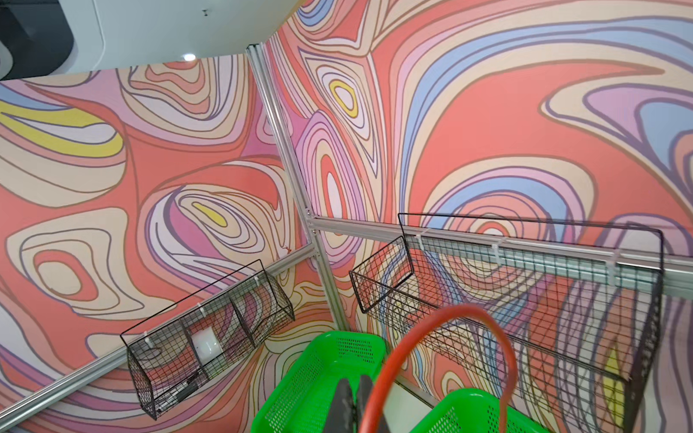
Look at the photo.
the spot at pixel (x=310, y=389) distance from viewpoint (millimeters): 881
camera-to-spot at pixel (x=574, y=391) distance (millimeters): 464
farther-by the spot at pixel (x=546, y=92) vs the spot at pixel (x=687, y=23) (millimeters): 103
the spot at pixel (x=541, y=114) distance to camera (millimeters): 381
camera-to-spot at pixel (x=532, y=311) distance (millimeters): 480
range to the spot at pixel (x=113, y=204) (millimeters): 674
